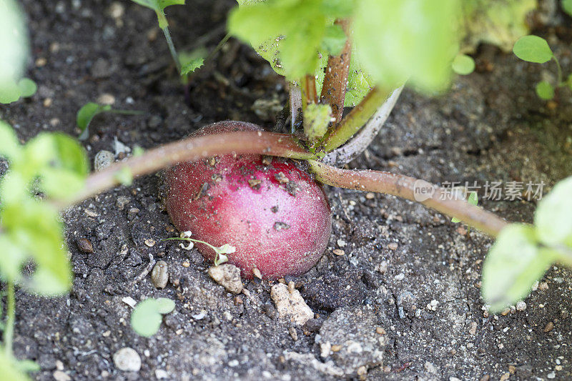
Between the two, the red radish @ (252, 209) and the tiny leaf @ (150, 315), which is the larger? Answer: red radish
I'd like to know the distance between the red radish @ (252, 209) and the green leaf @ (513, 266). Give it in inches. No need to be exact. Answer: 3
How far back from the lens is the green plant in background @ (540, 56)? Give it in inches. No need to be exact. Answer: 10
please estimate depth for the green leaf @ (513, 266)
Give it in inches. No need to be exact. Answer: 7
